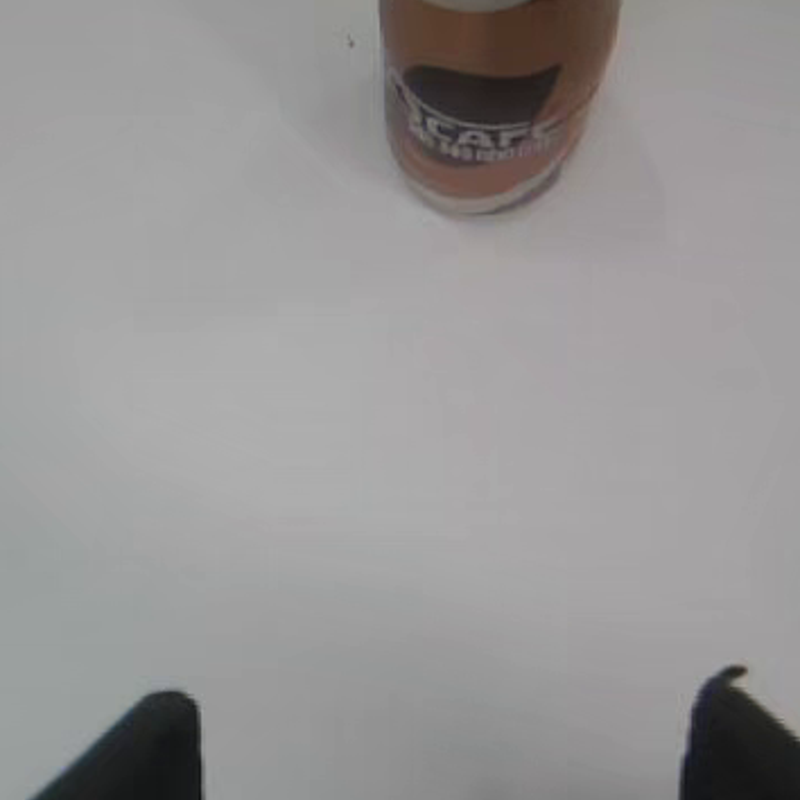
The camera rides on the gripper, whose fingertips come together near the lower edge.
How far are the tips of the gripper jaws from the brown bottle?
approx. 17.3 centimetres
